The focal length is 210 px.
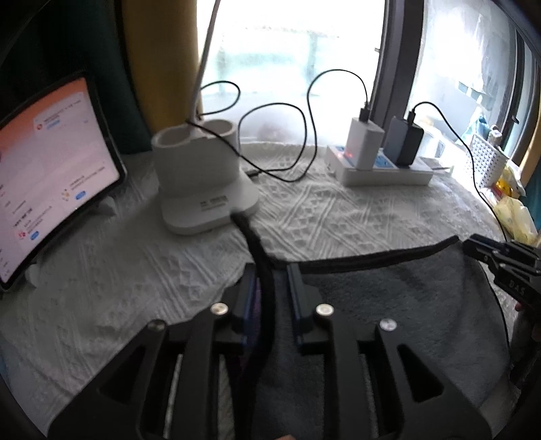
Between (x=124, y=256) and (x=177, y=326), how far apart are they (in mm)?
130

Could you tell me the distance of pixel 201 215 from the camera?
7.46 inches

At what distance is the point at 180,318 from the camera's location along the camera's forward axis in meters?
0.129

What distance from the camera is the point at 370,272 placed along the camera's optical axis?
15.8 centimetres

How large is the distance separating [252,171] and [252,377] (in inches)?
8.68

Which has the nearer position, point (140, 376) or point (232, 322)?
point (140, 376)

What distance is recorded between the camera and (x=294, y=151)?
0.993 feet

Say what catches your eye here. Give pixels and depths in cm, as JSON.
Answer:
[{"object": "grey towel", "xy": [389, 305], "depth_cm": 13.6}]

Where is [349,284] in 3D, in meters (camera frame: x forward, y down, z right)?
(0.150, 0.052, 0.064)

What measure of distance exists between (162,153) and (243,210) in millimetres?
98

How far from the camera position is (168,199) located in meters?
0.201

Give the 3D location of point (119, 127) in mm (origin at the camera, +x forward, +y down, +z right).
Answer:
(211, -127, -206)

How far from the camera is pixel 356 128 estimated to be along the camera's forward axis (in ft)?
0.742

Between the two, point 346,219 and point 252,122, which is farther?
point 252,122

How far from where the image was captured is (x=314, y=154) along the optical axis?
276 millimetres

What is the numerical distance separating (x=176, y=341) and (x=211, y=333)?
1.6 centimetres

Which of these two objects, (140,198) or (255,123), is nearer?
(140,198)

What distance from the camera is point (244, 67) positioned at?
0.994 ft
